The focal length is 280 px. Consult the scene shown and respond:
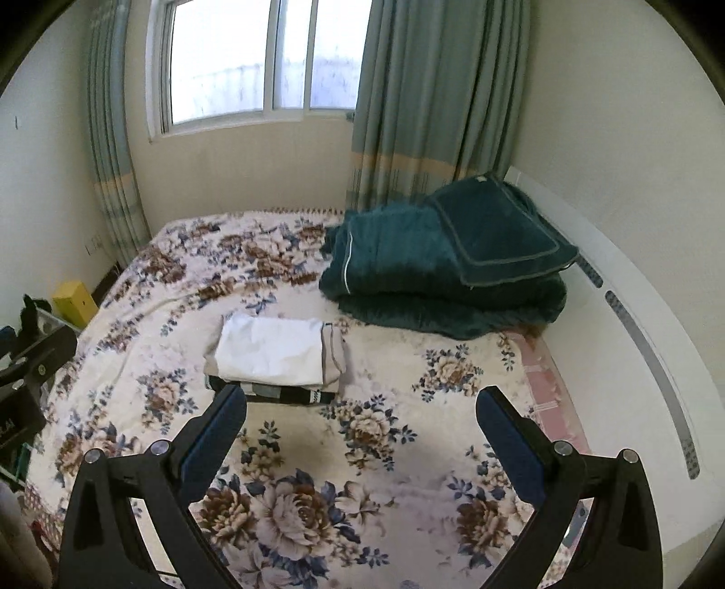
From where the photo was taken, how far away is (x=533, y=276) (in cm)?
67.5

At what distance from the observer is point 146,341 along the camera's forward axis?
0.724 metres

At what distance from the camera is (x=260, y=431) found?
601 millimetres

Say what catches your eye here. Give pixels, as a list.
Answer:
- white headboard (635, 317)

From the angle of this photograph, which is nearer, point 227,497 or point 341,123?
point 227,497

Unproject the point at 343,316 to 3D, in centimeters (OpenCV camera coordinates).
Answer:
(-4.9, 2.7, 90.4)

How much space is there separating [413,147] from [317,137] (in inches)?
20.90

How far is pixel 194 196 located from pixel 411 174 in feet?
4.567

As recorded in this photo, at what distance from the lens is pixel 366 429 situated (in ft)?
2.115

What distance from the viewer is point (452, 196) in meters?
0.993

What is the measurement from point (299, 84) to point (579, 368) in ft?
6.356

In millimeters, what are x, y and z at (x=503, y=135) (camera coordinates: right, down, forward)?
(814, -972, 1174)

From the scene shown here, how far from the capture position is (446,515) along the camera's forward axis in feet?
1.589

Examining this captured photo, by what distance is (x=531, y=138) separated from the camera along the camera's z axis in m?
1.018

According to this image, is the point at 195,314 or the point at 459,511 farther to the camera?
the point at 195,314

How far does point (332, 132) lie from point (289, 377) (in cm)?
133.8

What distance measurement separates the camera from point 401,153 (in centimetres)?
133.4

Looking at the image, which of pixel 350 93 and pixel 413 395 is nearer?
pixel 413 395
